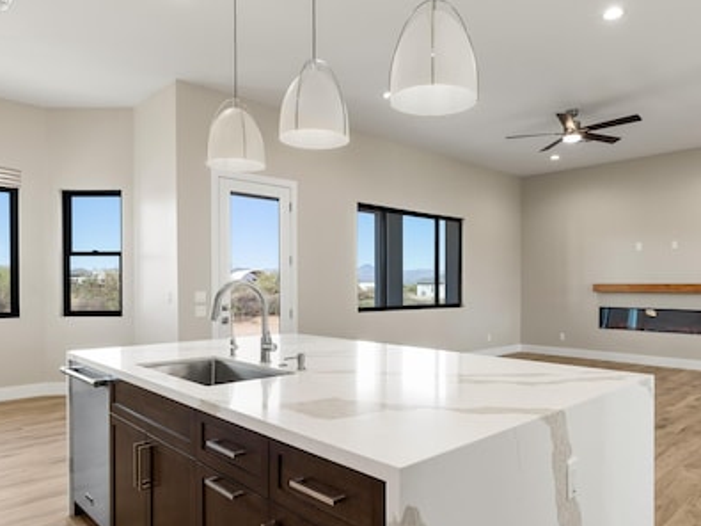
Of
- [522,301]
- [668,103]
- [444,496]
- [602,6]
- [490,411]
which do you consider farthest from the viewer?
[522,301]

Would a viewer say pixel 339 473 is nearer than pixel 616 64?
Yes

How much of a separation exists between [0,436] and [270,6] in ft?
12.6

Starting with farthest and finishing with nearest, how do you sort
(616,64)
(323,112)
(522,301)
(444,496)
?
1. (522,301)
2. (616,64)
3. (323,112)
4. (444,496)

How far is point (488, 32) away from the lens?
12.8 feet

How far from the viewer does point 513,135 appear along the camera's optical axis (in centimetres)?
655

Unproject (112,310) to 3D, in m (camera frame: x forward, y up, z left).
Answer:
(5.76, -0.53, 2.54)

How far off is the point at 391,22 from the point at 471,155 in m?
4.09

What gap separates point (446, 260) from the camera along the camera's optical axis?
25.9 feet

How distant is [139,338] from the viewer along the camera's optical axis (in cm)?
558

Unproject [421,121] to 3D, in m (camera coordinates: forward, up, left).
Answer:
(5.99, 1.60, -0.84)

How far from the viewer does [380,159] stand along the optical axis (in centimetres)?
676

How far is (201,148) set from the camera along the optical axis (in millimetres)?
5101

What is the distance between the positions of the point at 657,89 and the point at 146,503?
5.43 m

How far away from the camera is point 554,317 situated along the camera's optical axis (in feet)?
27.7

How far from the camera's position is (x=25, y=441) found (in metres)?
4.06

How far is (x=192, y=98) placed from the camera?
5.06 m

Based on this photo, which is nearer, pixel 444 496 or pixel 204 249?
pixel 444 496

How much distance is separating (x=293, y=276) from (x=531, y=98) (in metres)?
3.09

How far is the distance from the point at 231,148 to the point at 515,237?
710 centimetres

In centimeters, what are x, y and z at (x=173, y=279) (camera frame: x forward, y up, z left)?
(493, -17, 163)

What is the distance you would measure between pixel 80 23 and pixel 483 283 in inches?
245

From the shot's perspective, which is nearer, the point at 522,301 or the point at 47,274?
the point at 47,274
